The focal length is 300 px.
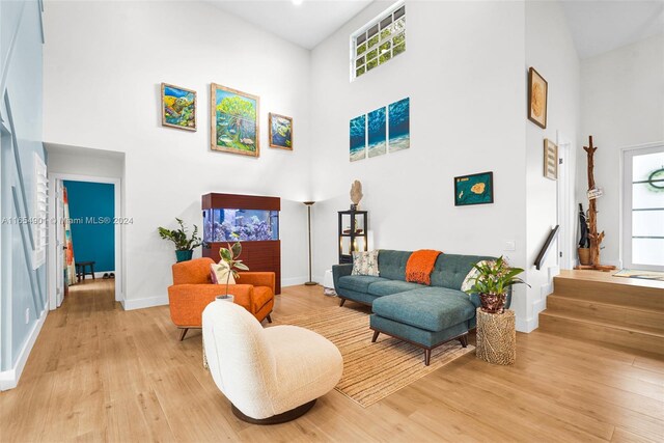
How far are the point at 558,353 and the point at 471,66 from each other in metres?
3.59

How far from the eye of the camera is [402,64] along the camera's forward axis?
502cm

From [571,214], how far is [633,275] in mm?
1491

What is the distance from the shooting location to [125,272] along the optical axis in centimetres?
488

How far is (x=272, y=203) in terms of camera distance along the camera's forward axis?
5.68m

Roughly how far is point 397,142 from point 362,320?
290cm

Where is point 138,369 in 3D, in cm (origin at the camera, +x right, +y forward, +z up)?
(-173, 269, -132)

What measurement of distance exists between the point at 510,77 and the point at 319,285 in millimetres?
4897

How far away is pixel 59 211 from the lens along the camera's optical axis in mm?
5000

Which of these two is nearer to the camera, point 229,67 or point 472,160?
point 472,160

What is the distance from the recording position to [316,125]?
6816mm

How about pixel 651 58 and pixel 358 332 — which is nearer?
pixel 358 332

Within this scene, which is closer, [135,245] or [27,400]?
[27,400]

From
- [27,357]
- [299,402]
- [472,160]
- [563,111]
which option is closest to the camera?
[299,402]

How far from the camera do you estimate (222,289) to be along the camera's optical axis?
3170 millimetres

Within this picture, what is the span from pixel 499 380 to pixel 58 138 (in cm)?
608

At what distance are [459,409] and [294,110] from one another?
20.5 feet

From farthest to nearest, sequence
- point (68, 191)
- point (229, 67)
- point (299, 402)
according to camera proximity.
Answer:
point (68, 191), point (229, 67), point (299, 402)

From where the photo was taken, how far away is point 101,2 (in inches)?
179

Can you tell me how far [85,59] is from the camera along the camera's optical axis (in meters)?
4.44

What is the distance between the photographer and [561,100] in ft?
15.4

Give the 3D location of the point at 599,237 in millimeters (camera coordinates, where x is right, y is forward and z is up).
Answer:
(4626, 5207, -269)

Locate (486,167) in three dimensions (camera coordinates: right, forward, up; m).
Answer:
(2.00, 3.91, 0.70)
